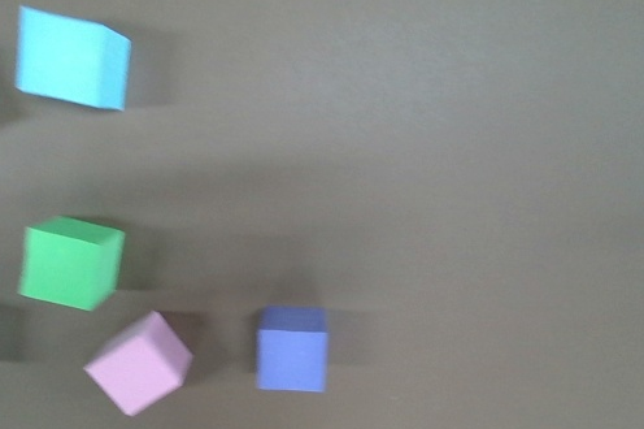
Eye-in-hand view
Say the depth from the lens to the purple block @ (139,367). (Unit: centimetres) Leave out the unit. 45.1
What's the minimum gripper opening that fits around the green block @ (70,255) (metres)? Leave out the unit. 0.081
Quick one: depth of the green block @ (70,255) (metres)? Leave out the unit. 0.423
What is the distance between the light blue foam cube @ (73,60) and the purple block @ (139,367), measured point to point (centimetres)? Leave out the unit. 25.9
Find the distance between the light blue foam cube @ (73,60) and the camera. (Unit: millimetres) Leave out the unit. 381
